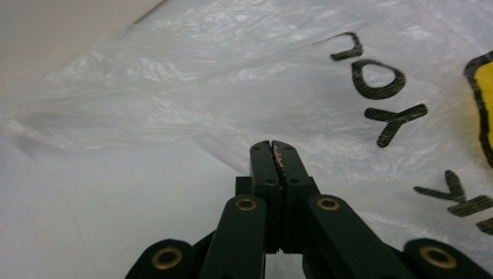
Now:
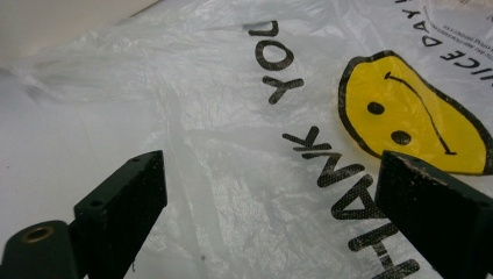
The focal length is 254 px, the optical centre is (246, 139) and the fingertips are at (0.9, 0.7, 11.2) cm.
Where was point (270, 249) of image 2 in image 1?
out of view
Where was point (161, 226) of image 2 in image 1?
out of view
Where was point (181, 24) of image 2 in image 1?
[210, 28]
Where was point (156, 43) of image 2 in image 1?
[189, 62]
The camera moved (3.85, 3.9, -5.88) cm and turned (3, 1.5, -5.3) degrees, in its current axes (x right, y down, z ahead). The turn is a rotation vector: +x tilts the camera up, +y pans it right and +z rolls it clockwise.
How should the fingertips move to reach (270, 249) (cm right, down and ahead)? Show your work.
Same point in image 1: out of view, so can't triangulate
Depth ≈ 13.6 cm
Right of the camera = (x − centre x) × depth ÷ focal length = (270 − 246) × 13.6 ÷ 254 = 1.3 cm
Down from the camera = (y − centre y) × depth ÷ focal length = (249 − 139) × 13.6 ÷ 254 = 5.9 cm
From the fingertips = (right, down, depth) − fingertips = (1.3, 5.9, 13.6) − (0.9, 0.7, 11.2) = (0.4, 5.2, 2.4) cm
Would closing now pinch that exact spot? no
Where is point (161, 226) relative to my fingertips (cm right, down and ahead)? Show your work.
Same point in image 1: out of view, so can't triangulate
Depth ≈ 14.5 cm
Right of the camera = (x − centre x) × depth ÷ focal length = (161 − 246) × 14.5 ÷ 254 = -4.9 cm
Down from the camera = (y − centre y) × depth ÷ focal length = (226 − 139) × 14.5 ÷ 254 = 5.0 cm
From the fingertips = (right, down, depth) − fingertips = (-4.9, 5.0, 14.5) − (0.9, 0.7, 11.2) = (-5.8, 4.3, 3.3) cm
Would closing now pinch that exact spot? no
